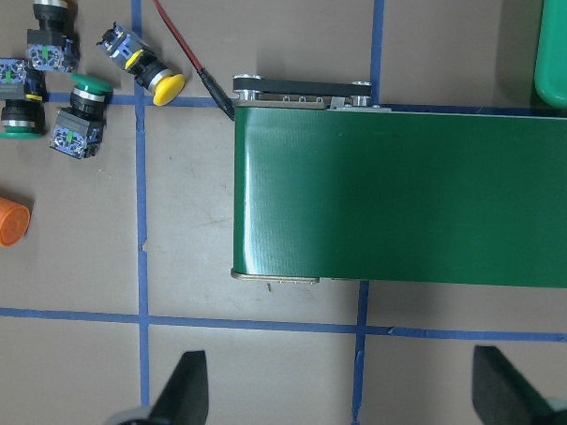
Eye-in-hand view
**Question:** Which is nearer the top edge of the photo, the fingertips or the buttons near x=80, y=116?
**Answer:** the buttons near x=80, y=116

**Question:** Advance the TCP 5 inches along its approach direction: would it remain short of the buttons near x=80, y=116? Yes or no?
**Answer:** yes

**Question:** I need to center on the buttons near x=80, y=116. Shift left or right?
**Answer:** left

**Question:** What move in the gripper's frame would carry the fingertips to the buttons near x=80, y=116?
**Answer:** 9.1 inches to the left, then 4.3 inches up, then 10.8 inches forward

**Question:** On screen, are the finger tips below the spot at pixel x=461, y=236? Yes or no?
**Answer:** yes

